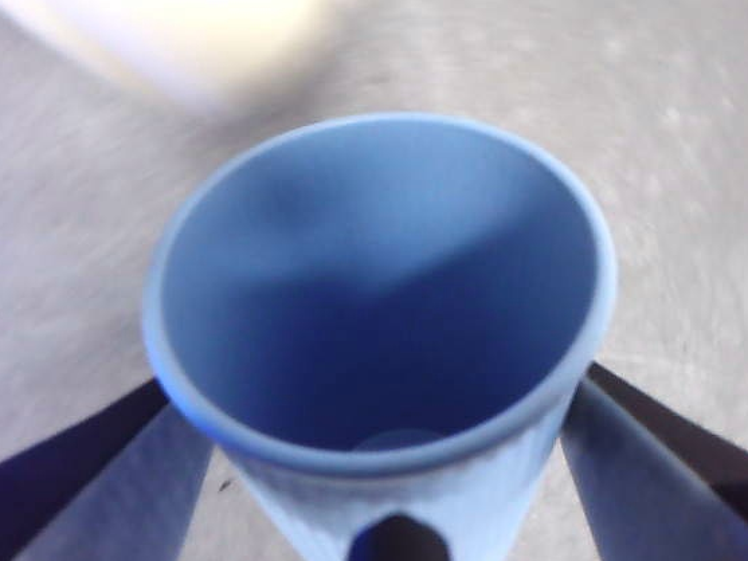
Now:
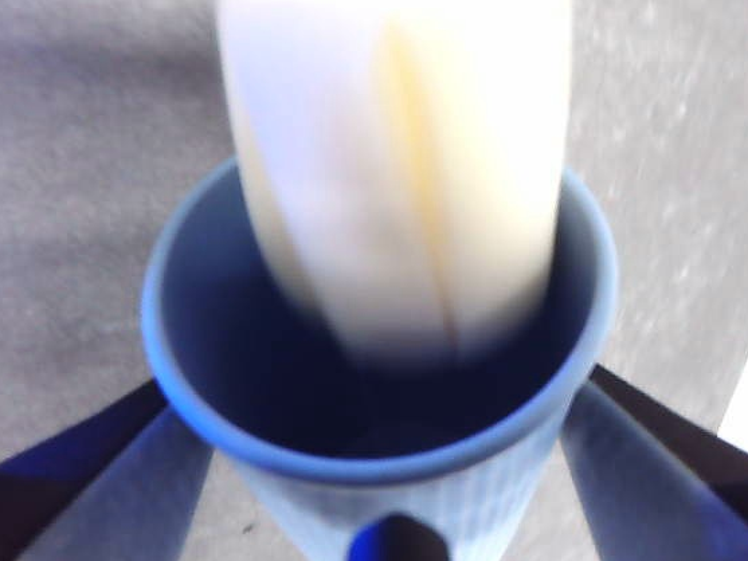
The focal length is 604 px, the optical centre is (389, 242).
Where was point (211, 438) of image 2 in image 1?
moved
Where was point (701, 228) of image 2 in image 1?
[670, 60]
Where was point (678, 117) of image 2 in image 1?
out of view
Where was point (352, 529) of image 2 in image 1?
moved
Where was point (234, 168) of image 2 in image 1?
moved
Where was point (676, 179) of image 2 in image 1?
[604, 10]
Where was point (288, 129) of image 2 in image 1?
out of view
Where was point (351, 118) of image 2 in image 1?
out of view
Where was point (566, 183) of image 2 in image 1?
moved
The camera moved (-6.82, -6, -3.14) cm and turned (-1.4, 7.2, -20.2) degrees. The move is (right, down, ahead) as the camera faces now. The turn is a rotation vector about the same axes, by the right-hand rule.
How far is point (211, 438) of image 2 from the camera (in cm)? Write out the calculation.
In image 1: it moved, so can't triangulate
Depth by eye ≈ 7.7 cm
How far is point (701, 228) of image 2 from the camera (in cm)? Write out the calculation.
In image 1: (670, 60)
Lens distortion: small
Corrected for the turn = (670, 60) rotated by (1.4, -7.2, 20.2) degrees = (630, 145)
Shift in y = 145 - 228 = -83 px
Pixels from centre = 145 - 242 = -97 px
Depth = (focal length · move down - pixels from centre · move ahead) / shift = (604 · (-6) - (-97) · (-3.14)) / (-83) = (-3624 - 304.58) / (-83) = -3928.58 / (-83) = 47.3 cm
